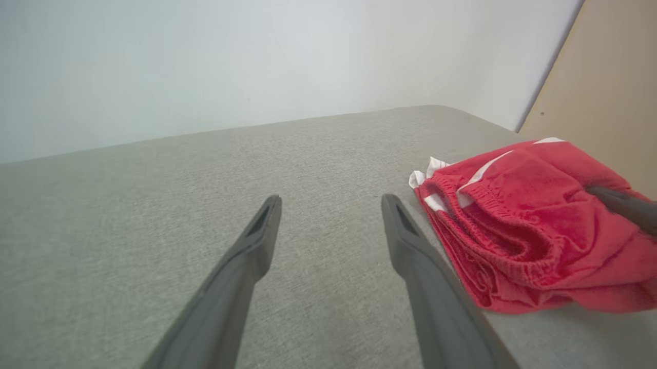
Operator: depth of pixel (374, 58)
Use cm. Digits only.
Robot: 62.0
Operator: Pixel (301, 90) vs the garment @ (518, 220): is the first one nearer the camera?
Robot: No
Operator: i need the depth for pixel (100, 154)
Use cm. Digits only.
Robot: 27.7
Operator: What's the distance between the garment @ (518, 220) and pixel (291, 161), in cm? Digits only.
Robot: 22.6
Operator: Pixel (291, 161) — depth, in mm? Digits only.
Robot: 291
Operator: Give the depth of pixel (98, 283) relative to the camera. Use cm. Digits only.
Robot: 15.1
